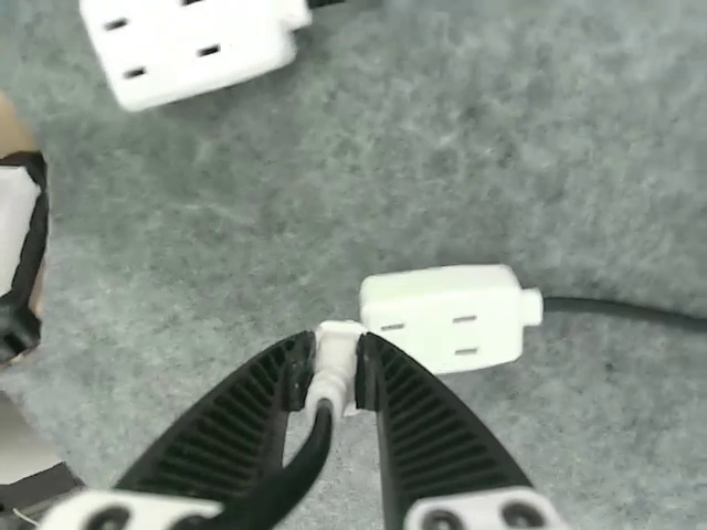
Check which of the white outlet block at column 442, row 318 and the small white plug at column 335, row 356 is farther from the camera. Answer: The white outlet block
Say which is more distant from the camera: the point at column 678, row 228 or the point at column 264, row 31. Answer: The point at column 678, row 228
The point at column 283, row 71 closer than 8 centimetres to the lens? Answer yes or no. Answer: No
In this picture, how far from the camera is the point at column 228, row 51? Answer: 13.0 centimetres
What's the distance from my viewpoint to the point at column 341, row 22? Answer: 14.2 centimetres
